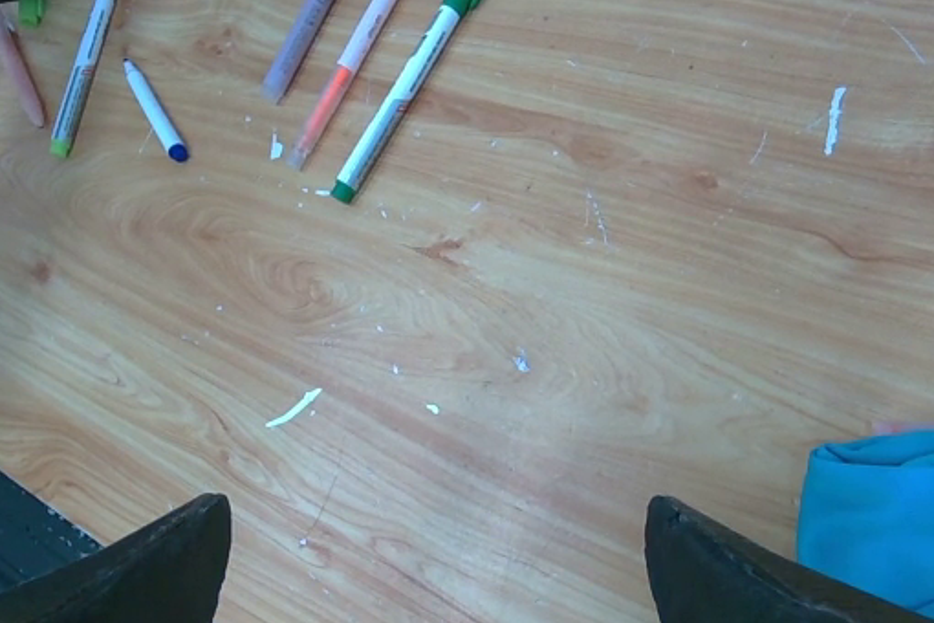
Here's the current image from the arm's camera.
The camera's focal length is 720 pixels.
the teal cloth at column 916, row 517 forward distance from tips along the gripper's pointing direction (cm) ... 2.7
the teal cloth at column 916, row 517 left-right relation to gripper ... right
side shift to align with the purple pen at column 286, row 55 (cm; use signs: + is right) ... -7.2
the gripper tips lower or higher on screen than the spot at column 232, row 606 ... higher
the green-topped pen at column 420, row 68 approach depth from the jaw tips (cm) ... 25.0
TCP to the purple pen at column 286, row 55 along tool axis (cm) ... 28.8
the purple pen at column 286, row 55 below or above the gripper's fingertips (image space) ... above
